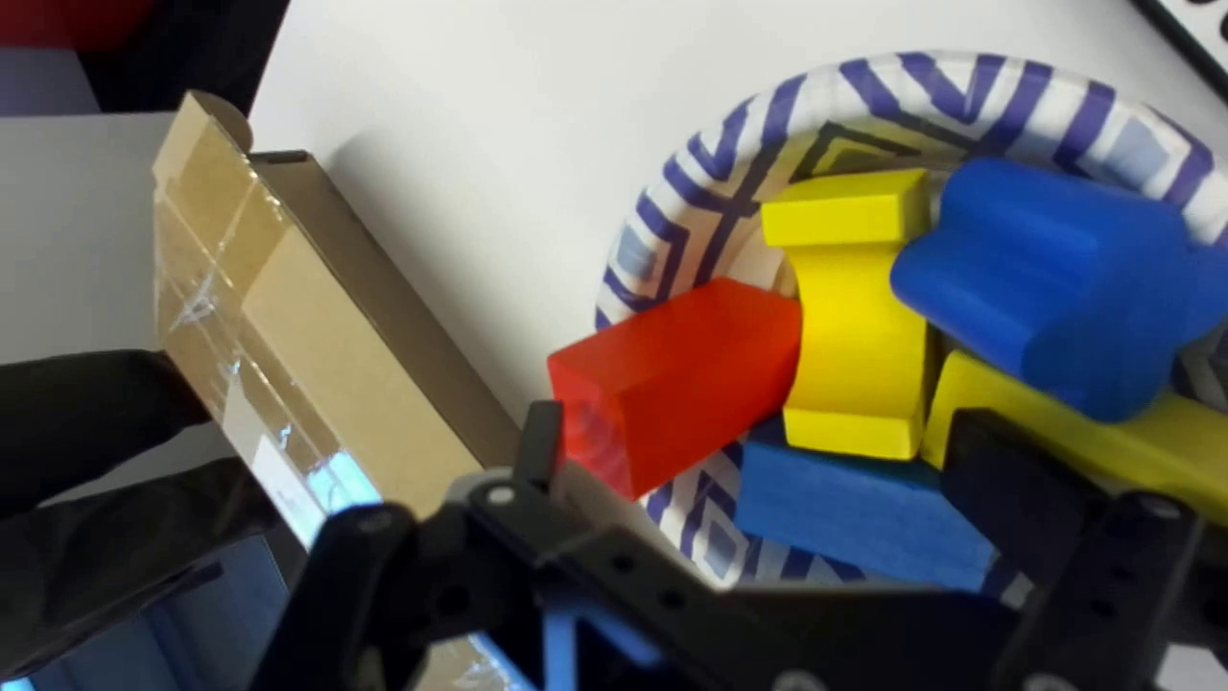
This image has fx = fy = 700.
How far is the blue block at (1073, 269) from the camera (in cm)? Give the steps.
Actual span ~ 3.6 cm
Endpoints: (1005, 371), (1126, 192)
Span in the image = sqrt((1126 - 1005)**2 + (371 - 192)**2) = 216 px
Depth = focal length * actual span / span in the image = 700 * 3.6 / 216 = 11.7 cm
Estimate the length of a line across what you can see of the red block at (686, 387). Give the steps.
Actual span ~ 4.1 cm
Endpoints: (650, 310), (716, 450)
Span in the image = sqrt((716 - 650)**2 + (450 - 310)**2) = 155 px
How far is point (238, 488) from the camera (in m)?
1.098
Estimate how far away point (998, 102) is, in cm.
13.4
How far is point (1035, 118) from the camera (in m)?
0.132
